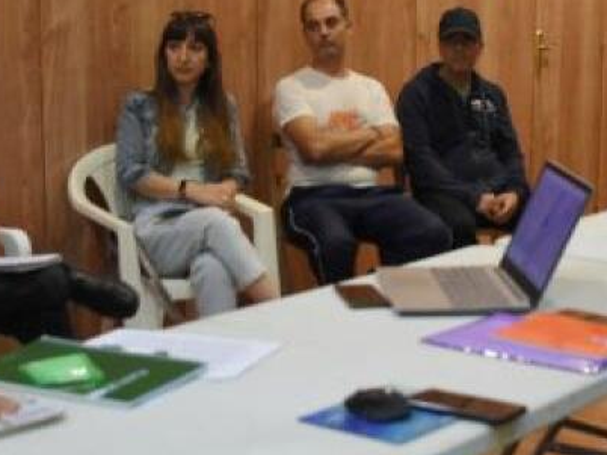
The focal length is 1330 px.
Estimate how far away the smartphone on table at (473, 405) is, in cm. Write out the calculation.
Opposite edges: (407, 394), (520, 418)
True size ≈ 16.0 cm
Size in pixels = √((520 − 407)² + (418 − 394)²) = 116 px
Distance from the camera = focal length × true size ÷ size in pixels = 1330 × 16.0 ÷ 116 = 183.4 cm
